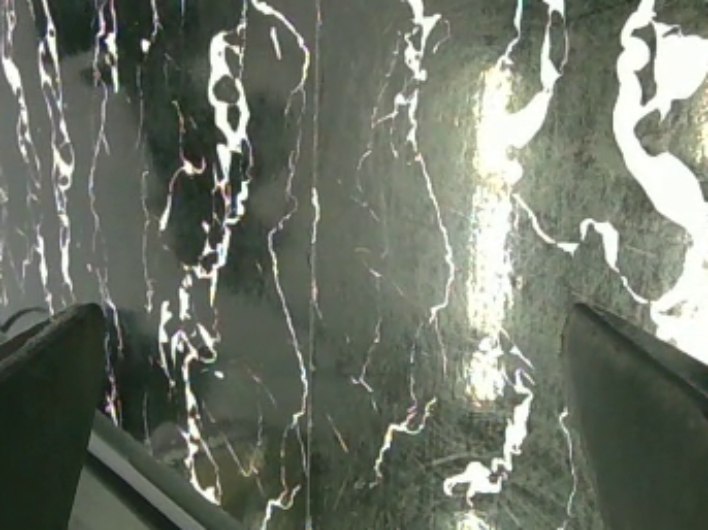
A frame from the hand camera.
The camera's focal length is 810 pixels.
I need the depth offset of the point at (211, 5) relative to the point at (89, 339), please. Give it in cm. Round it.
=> 15 centimeters
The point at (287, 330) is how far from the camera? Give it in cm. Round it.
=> 30 centimeters
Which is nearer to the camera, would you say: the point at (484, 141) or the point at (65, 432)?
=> the point at (65, 432)
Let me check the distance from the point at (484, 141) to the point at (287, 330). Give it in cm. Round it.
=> 12 centimeters
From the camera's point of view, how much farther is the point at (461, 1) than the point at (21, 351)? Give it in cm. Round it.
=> 9 centimeters
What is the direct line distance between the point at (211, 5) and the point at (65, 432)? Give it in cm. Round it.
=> 21 centimeters
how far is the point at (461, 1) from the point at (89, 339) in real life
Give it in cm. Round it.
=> 13 centimeters
